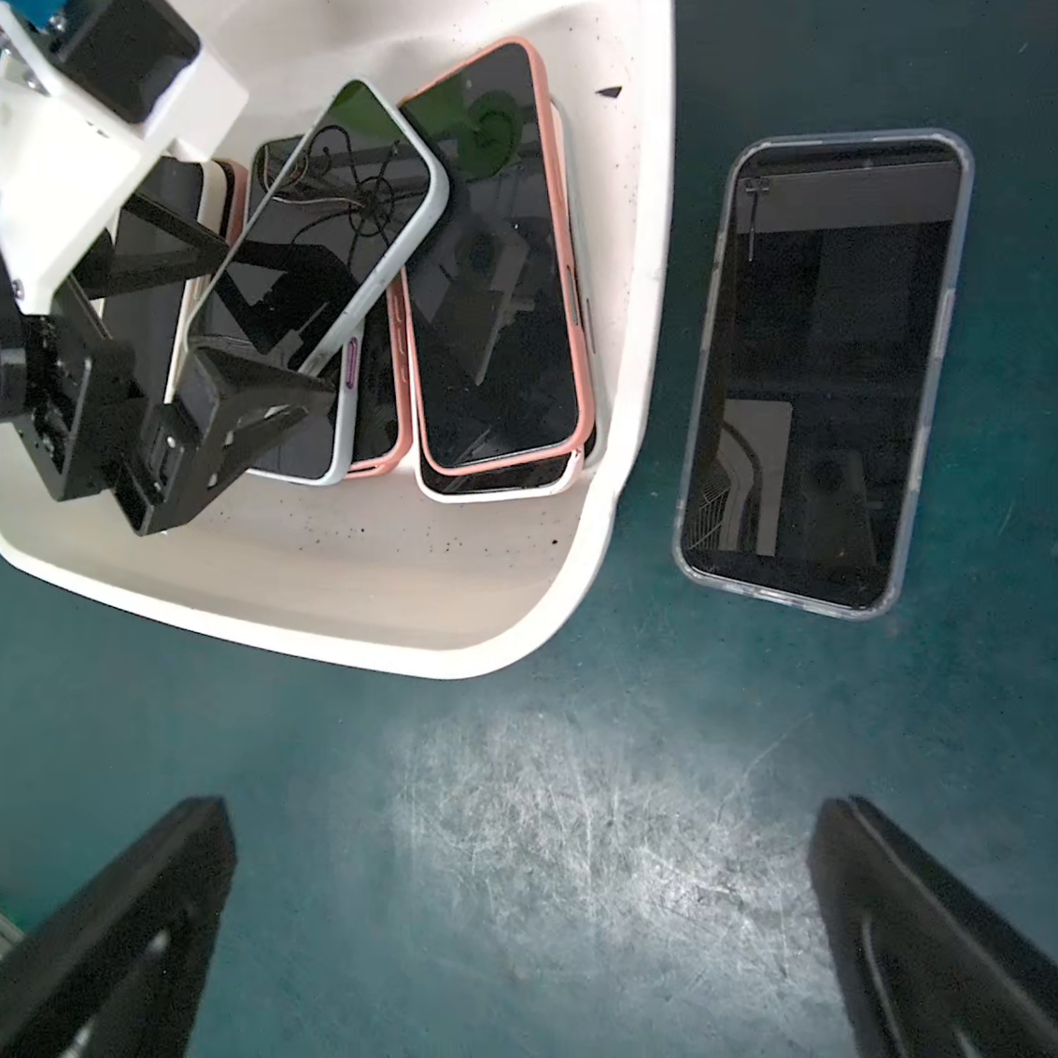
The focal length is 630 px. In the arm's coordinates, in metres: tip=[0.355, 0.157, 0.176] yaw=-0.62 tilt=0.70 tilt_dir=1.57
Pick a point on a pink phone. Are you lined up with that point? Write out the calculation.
Pink phone: at (498, 344)
Spot straight below the gripper: (693, 663)
Offset right in the picture ≈ -0.065 m
Offset up in the picture ≈ 0.116 m
Picture right, in the arm's axes = (cos(yaw), sin(yaw)) = (cos(-0.62), sin(-0.62)) = (0.814, -0.581)
Picture up, in the arm's axes = (-sin(yaw), cos(yaw)) = (0.581, 0.814)
Move = offset right × picture right + offset up × picture up = -0.065 × (0.814, -0.581) + 0.116 × (0.581, 0.814) = (0.014, 0.132) m
Goal = tip + move = (0.355, 0.157) + (0.014, 0.132) = (0.369, 0.289) m
Length of the move = √(0.014² + 0.132²) = 0.133 m
Lined up (within 0.02 m)? 0.133 ≥ 0.02, so no
